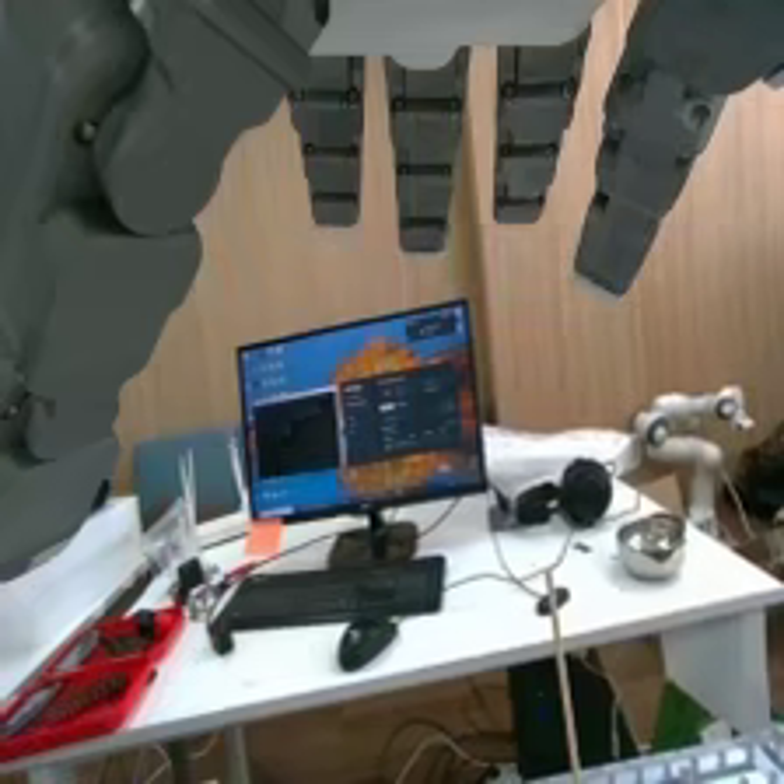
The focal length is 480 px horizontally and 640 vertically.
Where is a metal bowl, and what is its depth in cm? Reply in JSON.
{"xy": [649, 547], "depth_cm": 81.2}
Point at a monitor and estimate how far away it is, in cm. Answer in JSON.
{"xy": [362, 418], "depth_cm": 109.3}
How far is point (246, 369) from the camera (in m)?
1.135
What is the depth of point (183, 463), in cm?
141.3
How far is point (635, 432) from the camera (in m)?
2.588
